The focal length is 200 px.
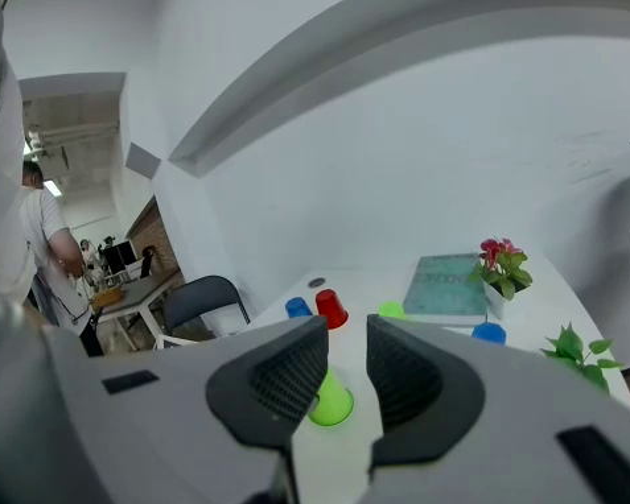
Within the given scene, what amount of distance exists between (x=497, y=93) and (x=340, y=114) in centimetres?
43.3

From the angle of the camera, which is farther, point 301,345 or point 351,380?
point 351,380

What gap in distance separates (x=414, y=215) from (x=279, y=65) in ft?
2.017

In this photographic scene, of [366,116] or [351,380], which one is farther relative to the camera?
[366,116]

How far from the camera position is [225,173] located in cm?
92.6

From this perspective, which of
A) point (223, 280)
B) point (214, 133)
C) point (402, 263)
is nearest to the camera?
point (402, 263)

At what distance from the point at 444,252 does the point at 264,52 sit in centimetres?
76.1

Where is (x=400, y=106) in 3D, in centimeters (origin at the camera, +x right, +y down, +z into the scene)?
(21.5, -37.6, 40.1)

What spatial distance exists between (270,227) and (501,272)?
0.826 metres

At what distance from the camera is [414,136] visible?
419 mm

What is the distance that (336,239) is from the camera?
0.709 metres

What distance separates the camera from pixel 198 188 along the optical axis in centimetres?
111.4

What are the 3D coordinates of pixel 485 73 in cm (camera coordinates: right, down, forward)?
(38.9, -41.1, 24.6)

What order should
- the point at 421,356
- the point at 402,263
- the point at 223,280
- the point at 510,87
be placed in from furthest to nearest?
the point at 223,280
the point at 402,263
the point at 510,87
the point at 421,356

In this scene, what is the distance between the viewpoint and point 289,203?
2.491 feet

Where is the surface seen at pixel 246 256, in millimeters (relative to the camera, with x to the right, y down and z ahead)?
(-378, 30, 1105)

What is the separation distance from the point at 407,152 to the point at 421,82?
191mm

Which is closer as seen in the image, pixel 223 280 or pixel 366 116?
pixel 366 116

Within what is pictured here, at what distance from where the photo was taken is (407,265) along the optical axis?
23.41 inches

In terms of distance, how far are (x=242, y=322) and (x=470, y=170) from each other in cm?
139.9

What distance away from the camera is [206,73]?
0.527 metres

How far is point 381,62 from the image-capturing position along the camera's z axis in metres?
0.369

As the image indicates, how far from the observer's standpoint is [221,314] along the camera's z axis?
135.2cm
